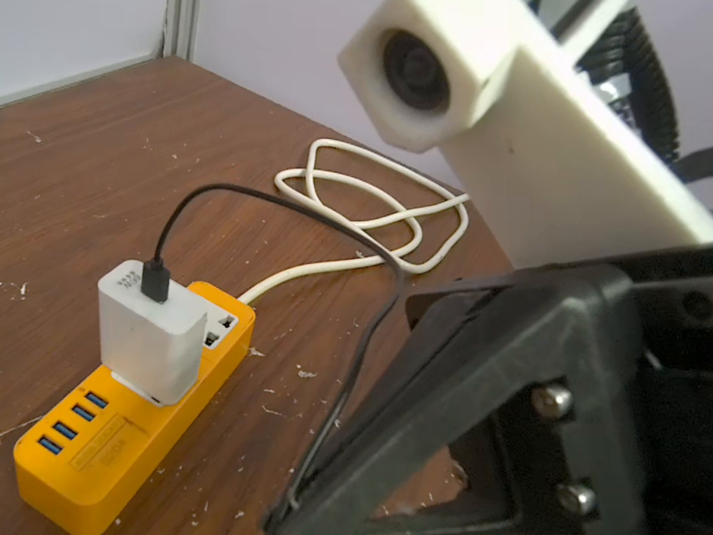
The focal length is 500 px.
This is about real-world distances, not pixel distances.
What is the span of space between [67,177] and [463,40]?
0.41 meters

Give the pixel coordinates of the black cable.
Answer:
(368,340)

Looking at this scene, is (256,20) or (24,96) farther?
(256,20)

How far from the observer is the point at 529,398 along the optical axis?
111 mm

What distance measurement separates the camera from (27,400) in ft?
0.81

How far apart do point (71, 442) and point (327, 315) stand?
214 mm

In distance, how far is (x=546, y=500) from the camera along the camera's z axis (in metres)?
0.12

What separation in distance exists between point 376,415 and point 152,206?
0.37 m

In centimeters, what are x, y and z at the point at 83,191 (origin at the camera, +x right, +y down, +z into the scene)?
(-23.3, -6.0, 40.5)

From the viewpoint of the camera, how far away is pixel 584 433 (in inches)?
4.30

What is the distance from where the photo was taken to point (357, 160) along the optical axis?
630 mm

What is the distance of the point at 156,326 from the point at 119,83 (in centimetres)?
46.4

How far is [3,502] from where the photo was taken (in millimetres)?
207

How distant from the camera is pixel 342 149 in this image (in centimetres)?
63.8

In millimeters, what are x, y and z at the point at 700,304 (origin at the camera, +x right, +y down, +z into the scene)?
(65, 8, 112)

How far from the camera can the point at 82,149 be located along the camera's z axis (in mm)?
451

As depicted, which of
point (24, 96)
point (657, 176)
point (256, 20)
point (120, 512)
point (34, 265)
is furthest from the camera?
point (256, 20)

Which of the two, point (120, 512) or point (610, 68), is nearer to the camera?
point (610, 68)
